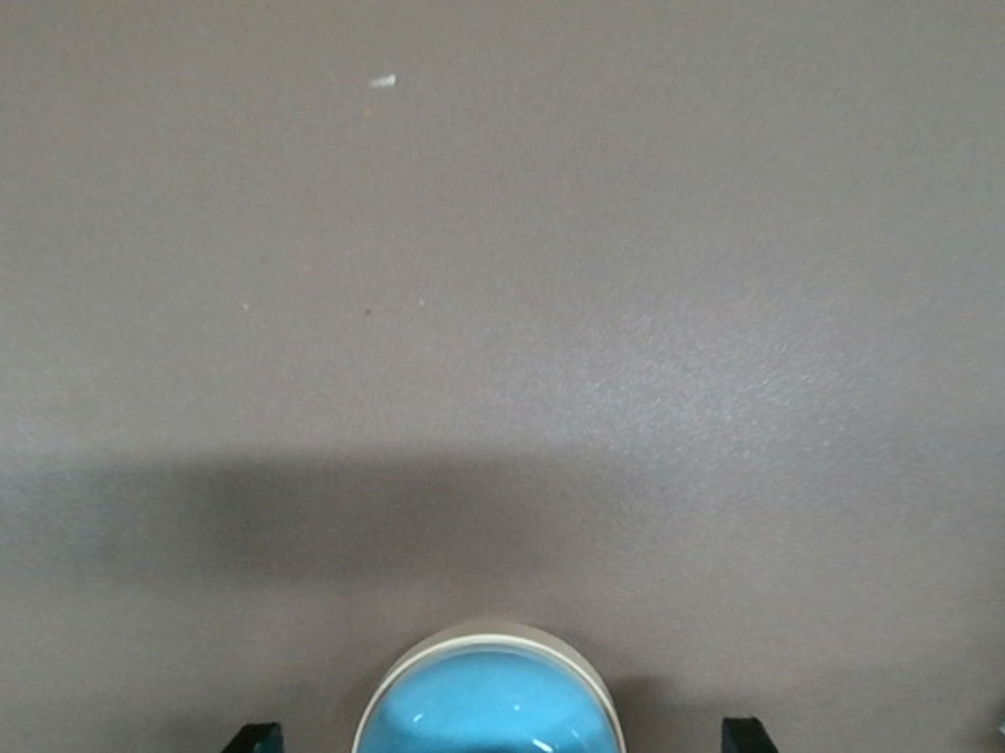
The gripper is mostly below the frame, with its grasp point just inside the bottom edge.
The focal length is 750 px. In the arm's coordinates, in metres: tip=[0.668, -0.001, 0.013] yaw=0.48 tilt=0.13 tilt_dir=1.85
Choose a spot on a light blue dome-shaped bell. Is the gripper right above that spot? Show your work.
Light blue dome-shaped bell: at (490, 744)
Going straight down, the gripper lands at: (502, 734)
Error right in the image ≈ -0.001 m
Error up in the image ≈ 0.004 m
Image right, in the arm's axes = (cos(yaw), sin(yaw)) = (cos(0.48), sin(0.48)) = (0.887, 0.462)
Image up, in the arm's axes = (-sin(yaw), cos(yaw)) = (-0.462, 0.887)
Move = error right × image right + error up × image up = -0.001 × (0.887, 0.462) + 0.004 × (-0.462, 0.887) = (-0.003, 0.003) m
Goal = tip + move = (0.668, -0.001) + (-0.003, 0.003) = (0.665, 0.002) m
Distance to move = √((-0.003)² + 0.003²) = 0.004 m
Lined up (within 0.02 m)? 0.004 < 0.02, so yes
